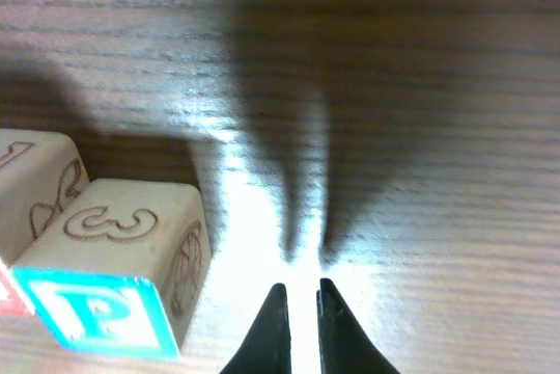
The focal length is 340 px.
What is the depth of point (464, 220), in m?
0.088
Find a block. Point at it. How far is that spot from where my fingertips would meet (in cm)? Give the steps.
Where the fingertips would meet: at (292, 309), depth: about 9.5 cm
Block: at (113, 265), depth: about 6.5 cm
Ahead = object depth - fingertip depth = 6.5 - 9.5 = -3.0 cm
Right of the fingertips: about -3.5 cm
Down from the fingertips: about -1.9 cm
Straight-line distance = sqrt(ahead^2 + right^2 + down^2) = sqrt((-3.0)^2 + (-3.5)^2 + (-1.9)^2) = 5.0 cm
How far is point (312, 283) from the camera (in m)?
0.107
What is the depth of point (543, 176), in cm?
7.8
